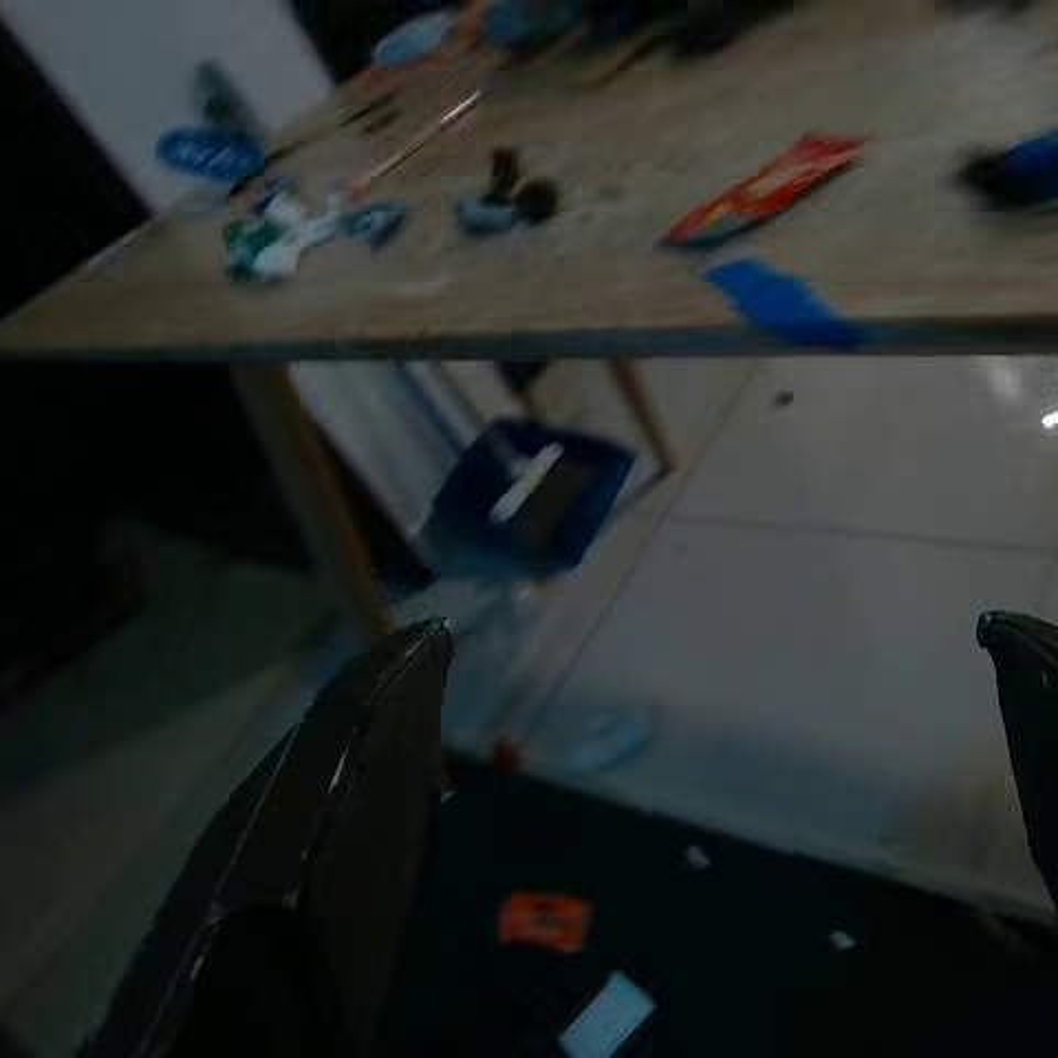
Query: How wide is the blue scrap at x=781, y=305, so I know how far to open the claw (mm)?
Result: ~20 mm
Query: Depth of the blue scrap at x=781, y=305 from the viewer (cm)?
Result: ~28.2 cm
